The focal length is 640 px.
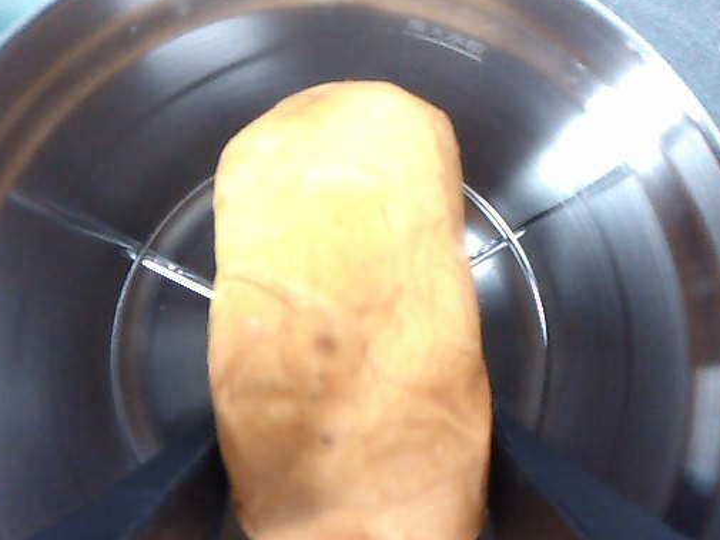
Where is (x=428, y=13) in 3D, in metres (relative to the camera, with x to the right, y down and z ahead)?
(0.013, -0.050, 0.126)

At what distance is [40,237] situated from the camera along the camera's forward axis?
13.2cm

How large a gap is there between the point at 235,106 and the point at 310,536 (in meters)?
0.090

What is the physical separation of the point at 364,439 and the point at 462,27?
8.2 cm

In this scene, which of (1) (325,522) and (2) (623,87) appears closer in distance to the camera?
(1) (325,522)

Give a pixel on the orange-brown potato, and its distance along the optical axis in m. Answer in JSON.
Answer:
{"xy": [344, 321], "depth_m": 0.095}

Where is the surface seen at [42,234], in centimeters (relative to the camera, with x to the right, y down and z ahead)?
(-6.5, -0.7, 13.2)

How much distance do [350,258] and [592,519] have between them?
4.8cm

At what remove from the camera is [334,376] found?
0.312ft

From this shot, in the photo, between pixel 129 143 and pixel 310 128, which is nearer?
pixel 310 128

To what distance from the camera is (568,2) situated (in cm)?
11.6

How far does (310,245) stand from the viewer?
3.84 inches

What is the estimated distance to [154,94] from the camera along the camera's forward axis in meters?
0.132

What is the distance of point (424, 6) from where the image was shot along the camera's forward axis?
125 mm

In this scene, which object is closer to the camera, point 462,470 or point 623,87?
point 462,470

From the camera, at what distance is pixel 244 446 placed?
9.8 centimetres

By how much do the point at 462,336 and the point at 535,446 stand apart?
0.022 metres

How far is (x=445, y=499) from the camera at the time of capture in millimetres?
97
